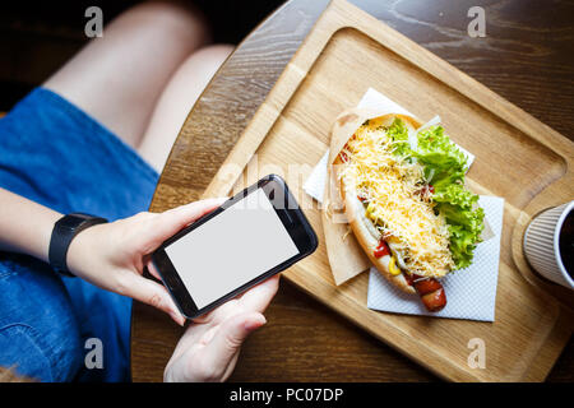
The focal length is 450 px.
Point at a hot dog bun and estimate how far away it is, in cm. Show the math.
Location: (366, 225)
Edges: (343, 112), (427, 309)
Size in the image = √((427 - 343)² + (309 - 112)²) = 214 px
Real size ≈ 19.8 cm
Distance from the camera = focal length · real size / size in the image = 450 · 19.8 / 214 = 41.6 cm
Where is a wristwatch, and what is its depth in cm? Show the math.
Location: (66, 237)
Edges: (51, 265), (83, 214)
Size in the image = √((83 - 51)² + (265 - 214)²) = 60 px
Real size ≈ 5.2 cm
Distance from the camera = focal length · real size / size in the image = 450 · 5.2 / 60 = 39.0 cm
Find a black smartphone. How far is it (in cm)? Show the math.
Location: (235, 247)
Edges: (167, 288), (300, 208)
Size in the image = √((300 - 167)² + (288 - 208)²) = 155 px
Real size ≈ 13.2 cm
Distance from the camera = focal length · real size / size in the image = 450 · 13.2 / 155 = 38.3 cm
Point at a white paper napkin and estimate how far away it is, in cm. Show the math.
Location: (459, 282)
Edges: (360, 103), (487, 320)
Size in the image = √((487 - 360)² + (320 - 103)²) = 251 px
Real size ≈ 23.9 cm
Distance from the camera = focal length · real size / size in the image = 450 · 23.9 / 251 = 42.8 cm
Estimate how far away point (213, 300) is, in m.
0.387
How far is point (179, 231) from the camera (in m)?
0.387
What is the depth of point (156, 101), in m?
0.494
